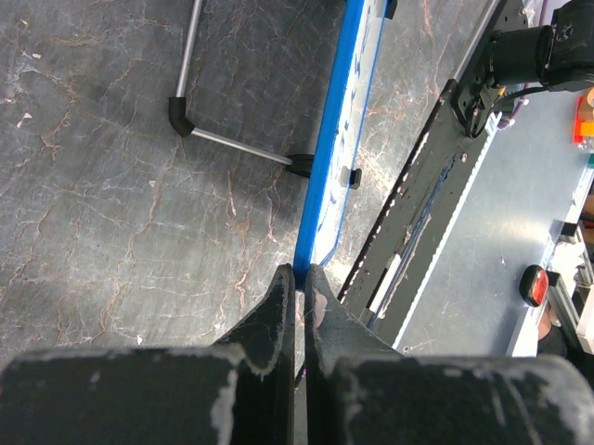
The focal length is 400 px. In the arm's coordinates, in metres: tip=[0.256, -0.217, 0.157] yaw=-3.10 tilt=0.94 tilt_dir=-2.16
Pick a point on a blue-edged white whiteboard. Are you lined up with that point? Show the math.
Blue-edged white whiteboard: at (336, 144)
Spot straight below the gripper: (159, 221)
Gap right in the image ≈ 0.006 m
Gap up in the image ≈ 0.048 m
Image right, in the arm's axes = (cos(yaw), sin(yaw)) = (cos(-3.10), sin(-3.10)) = (-0.999, -0.042)
Image up, in the arm's axes = (-sin(yaw), cos(yaw)) = (0.042, -0.999)
Move = gap right * image right + gap up * image up = 0.006 * (-0.999, -0.042) + 0.048 * (0.042, -0.999) = (-0.004, -0.048) m
New position = tip + move = (0.256, -0.217) + (-0.004, -0.048) = (0.252, -0.265) m
Distance to move = sqrt((-0.004)^2 + (-0.048)^2) = 0.048 m
Lined up (within 0.02 m)? 0.048 >= 0.02, so no
